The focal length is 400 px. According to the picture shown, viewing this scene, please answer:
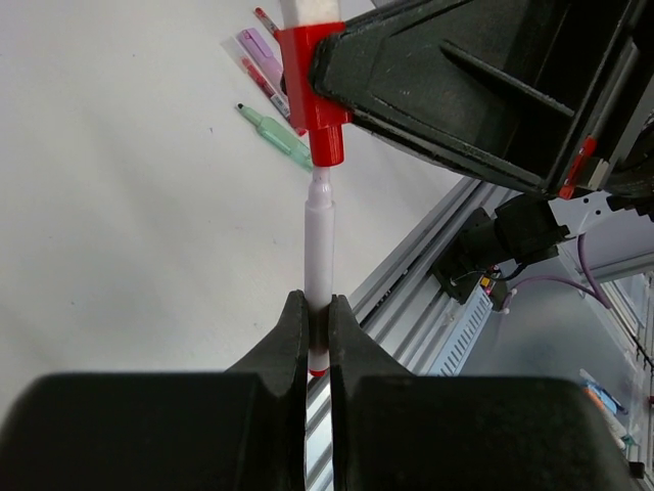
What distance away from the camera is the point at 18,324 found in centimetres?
26.7

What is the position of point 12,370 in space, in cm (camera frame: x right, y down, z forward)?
(-20.6, 7.9, 25.7)

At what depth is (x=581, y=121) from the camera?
116 mm

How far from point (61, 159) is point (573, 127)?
354 mm

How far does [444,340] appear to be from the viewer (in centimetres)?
50.7

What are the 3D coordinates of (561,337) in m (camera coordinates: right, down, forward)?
(0.402, 0.151, 0.682)

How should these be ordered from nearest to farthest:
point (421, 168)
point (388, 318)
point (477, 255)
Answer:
point (388, 318) → point (477, 255) → point (421, 168)

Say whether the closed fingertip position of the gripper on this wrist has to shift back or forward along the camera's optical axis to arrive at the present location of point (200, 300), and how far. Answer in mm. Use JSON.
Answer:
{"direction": "forward", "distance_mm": 196}

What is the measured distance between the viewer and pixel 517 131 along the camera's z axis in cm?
12.6

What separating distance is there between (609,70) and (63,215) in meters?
0.346

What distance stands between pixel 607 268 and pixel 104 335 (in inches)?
34.20

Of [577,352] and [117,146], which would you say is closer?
[117,146]

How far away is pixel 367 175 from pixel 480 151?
0.430 metres

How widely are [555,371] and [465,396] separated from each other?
717 millimetres

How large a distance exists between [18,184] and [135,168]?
86mm

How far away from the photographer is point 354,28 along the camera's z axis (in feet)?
0.293

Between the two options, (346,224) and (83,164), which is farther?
(346,224)

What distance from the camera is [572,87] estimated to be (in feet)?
0.384

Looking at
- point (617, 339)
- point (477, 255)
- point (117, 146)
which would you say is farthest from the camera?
point (617, 339)

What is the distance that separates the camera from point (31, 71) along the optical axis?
1.078 feet

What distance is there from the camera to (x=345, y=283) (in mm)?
448

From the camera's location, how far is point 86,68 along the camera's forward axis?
14.08 inches

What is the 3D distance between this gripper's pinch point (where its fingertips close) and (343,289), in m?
0.296

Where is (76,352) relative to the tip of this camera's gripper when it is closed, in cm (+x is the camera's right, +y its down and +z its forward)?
(-17.8, 5.4, 13.1)

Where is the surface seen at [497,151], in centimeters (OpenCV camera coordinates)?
(5.4, -3.1, 12.6)

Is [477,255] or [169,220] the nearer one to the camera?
[169,220]

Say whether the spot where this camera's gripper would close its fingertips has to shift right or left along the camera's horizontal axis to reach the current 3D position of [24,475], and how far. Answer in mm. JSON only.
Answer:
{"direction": "left", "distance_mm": 21}
